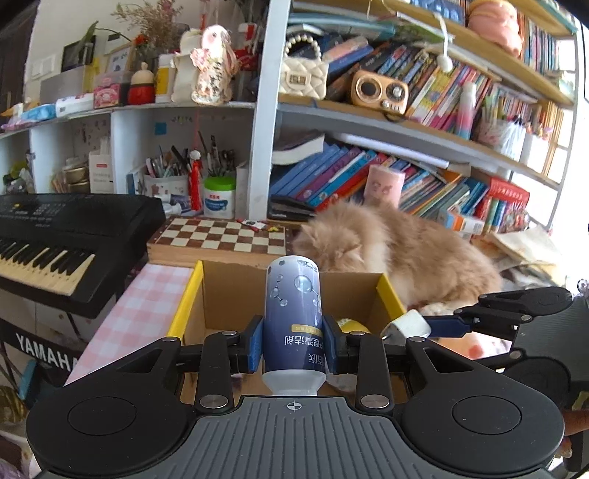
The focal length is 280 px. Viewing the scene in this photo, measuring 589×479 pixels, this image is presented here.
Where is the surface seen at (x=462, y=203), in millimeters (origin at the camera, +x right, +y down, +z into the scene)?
(488, -147, 689)

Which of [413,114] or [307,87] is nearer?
[307,87]

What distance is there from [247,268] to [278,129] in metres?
0.588

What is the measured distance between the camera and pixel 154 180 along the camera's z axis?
696mm

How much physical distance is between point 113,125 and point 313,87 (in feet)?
1.691

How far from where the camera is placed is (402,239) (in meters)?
0.509

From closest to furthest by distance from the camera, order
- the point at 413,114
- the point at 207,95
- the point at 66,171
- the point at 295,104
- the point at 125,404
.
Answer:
the point at 125,404 < the point at 207,95 < the point at 295,104 < the point at 413,114 < the point at 66,171

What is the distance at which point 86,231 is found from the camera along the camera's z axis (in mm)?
478

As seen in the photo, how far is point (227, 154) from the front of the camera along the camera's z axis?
76.4 centimetres

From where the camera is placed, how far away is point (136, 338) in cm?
32.9

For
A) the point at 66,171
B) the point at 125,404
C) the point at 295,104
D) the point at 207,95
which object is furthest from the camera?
the point at 66,171

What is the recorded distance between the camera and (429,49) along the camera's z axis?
460mm

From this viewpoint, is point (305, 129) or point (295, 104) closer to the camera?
point (295, 104)

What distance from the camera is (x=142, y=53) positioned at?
56.0 cm

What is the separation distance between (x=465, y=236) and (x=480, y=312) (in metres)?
0.638

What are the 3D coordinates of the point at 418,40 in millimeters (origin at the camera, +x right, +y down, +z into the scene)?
(282, -493, 445)

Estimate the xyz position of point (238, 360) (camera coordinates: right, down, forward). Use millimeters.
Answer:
(-22, 40, 97)

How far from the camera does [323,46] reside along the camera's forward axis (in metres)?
0.469

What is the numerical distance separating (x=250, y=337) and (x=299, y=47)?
61.1cm

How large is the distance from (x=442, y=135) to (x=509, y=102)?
1.079 feet

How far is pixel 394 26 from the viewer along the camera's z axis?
0.410 m

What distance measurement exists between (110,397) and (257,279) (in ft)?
0.927

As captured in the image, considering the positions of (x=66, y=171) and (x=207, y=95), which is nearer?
(x=207, y=95)
